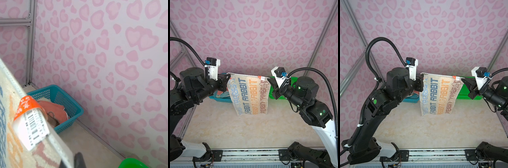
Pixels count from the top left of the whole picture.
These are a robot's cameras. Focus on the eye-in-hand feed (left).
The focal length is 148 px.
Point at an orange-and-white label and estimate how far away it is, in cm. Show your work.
Position in the image: (31, 121)
Edges: (15, 133), (43, 109)
Apparent size = sqrt((43 - 15)^2 + (133 - 109)^2) = 37 px
Physical size ≈ 2.9 cm
Distance from the camera = focal length * physical size / apparent size = 148 * 2.9 / 37 = 11.6 cm
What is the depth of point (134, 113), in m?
0.639
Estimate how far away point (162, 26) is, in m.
0.502
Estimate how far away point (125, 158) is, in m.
0.720
